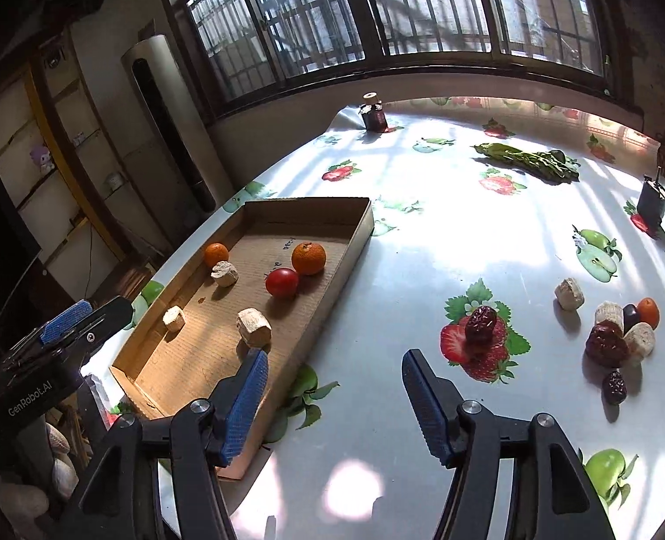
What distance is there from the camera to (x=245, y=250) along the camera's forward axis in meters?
0.346

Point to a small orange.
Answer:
(648,309)

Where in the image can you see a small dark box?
[652, 201]

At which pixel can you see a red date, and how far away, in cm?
[481, 323], 16.9 cm

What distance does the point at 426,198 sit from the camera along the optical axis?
1.064 feet

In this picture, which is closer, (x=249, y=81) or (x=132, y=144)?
(x=132, y=144)

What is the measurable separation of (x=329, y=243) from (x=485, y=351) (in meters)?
0.201

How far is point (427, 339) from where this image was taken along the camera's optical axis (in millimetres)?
193

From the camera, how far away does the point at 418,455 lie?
0.134m

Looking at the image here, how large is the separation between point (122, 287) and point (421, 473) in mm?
1396

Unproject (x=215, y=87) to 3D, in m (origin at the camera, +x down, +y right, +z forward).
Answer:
(-1.415, -0.897, 1.578)

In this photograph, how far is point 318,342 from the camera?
0.716 ft

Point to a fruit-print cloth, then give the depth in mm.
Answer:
(426, 225), 287 mm

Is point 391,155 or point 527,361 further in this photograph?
point 391,155

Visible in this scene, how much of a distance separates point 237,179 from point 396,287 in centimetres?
208.4

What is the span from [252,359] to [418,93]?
131.4 centimetres

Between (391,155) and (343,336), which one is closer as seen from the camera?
(343,336)

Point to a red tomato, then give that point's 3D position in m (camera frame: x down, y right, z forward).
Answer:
[282,282], at (0.012, -0.046, 0.246)

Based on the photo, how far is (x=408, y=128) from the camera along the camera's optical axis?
554 millimetres

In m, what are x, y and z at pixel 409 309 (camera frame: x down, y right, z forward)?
(0.033, 0.064, 0.217)

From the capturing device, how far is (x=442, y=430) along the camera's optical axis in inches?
2.62

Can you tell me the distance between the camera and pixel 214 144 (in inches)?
71.64

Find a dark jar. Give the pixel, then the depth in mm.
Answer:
(373, 116), 565 mm
